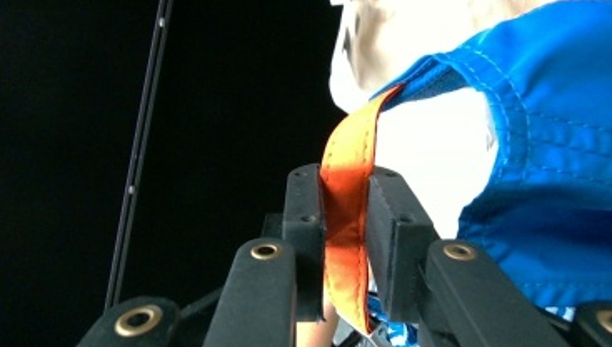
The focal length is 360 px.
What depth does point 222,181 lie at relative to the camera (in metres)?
1.277

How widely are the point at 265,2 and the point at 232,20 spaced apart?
138 mm

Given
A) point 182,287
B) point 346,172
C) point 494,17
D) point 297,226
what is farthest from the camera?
point 182,287

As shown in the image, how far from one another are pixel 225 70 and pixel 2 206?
770 mm

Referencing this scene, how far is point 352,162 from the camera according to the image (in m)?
0.111

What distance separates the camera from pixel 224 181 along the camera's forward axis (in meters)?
1.279

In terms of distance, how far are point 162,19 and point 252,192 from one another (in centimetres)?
63.6

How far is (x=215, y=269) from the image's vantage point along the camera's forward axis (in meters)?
1.313

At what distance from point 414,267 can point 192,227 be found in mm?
1265

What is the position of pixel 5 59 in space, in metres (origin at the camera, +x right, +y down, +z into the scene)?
(-0.834, -0.317, 1.011)

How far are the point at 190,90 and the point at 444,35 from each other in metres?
1.086

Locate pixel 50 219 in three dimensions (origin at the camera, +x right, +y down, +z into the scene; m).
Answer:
(-0.772, 0.139, 1.102)

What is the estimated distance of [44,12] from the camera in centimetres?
102.7

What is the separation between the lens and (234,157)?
128.1 cm

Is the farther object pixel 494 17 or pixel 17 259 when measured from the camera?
pixel 17 259

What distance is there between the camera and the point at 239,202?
1310 mm

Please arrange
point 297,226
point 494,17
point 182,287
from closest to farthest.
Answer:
point 297,226 < point 494,17 < point 182,287

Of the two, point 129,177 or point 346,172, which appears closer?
point 346,172

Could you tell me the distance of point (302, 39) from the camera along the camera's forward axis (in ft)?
4.317

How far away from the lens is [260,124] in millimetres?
1299

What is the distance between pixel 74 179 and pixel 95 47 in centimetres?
40.3

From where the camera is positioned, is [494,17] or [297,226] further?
[494,17]

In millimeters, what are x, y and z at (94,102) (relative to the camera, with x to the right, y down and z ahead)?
(-642, -215, 1102)
